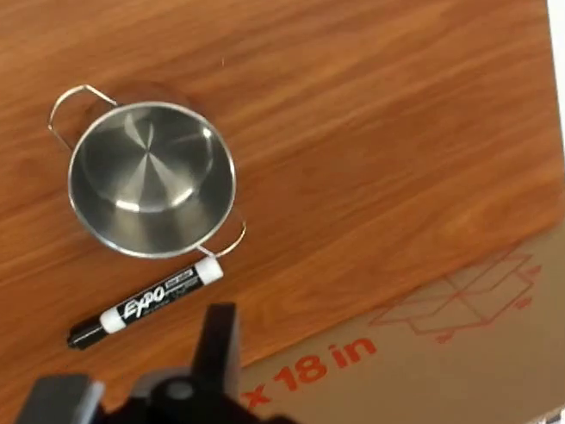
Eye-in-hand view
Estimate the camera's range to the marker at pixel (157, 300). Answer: 450 mm
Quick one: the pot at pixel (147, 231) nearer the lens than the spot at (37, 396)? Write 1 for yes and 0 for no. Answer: 0
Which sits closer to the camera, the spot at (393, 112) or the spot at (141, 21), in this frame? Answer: the spot at (141, 21)
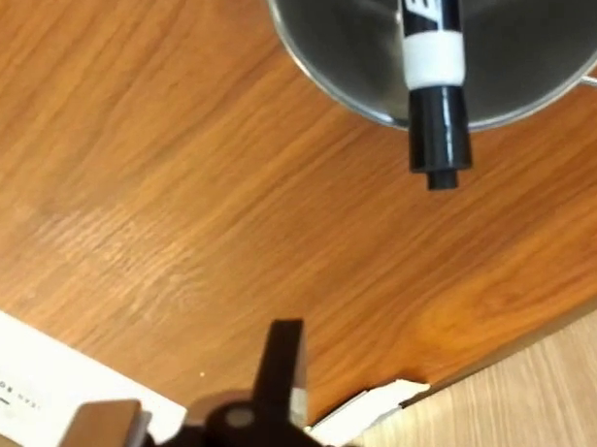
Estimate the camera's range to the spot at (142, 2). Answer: 260 mm
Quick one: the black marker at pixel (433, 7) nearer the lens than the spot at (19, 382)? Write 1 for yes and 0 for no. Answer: 1
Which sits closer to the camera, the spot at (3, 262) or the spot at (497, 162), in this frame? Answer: the spot at (497, 162)
